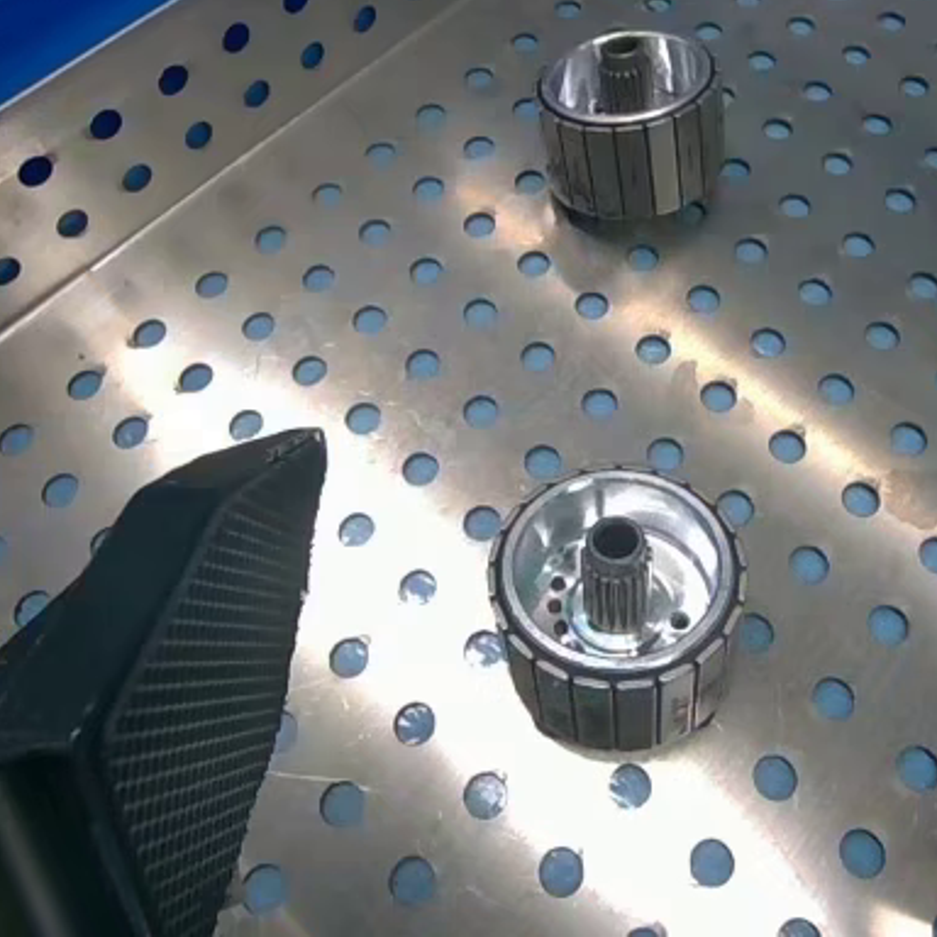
1. Planning a pinch grasp on the metal rollers: how wide is it? Round it.
I'd estimate 0.04 metres.
2. The metal rollers — depth? Round it.
That's 0.15 metres.
